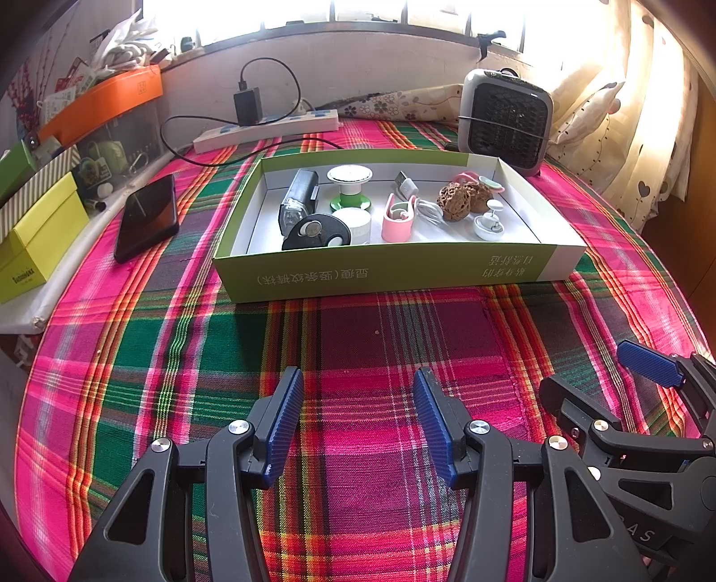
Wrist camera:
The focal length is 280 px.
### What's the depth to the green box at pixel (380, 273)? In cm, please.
About 14.7 cm

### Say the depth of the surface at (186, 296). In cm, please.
About 16.2 cm

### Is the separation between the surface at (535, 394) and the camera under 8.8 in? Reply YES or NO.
YES

